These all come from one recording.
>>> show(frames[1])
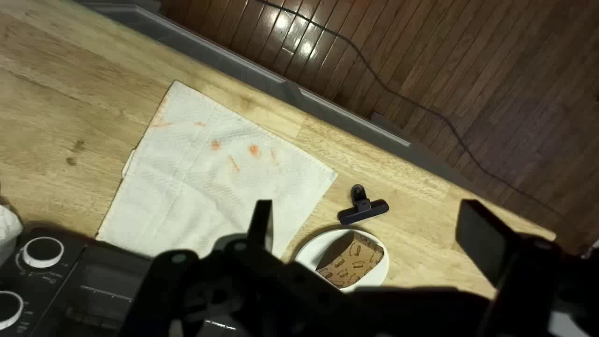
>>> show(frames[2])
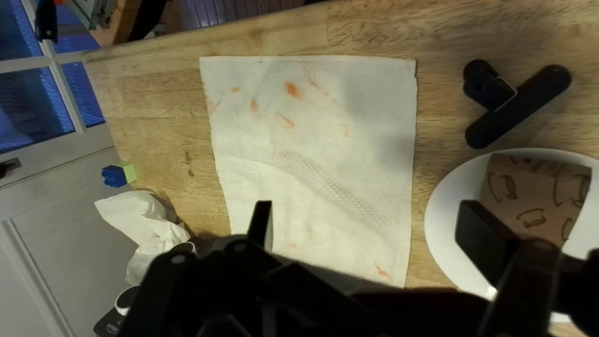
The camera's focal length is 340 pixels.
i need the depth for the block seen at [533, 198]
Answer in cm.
Approximately 25.0 cm
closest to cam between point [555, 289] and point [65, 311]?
Point [555, 289]
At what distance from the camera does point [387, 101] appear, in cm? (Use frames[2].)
Approximately 32.6 cm
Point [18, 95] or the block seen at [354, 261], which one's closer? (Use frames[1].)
Point [18, 95]
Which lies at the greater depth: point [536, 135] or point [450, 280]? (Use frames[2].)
Point [450, 280]
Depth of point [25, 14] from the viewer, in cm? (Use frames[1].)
Approximately 40.0 cm
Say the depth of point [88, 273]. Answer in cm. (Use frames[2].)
Approximately 152.4 cm
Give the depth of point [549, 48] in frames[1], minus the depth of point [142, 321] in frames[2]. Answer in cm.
144.0 cm
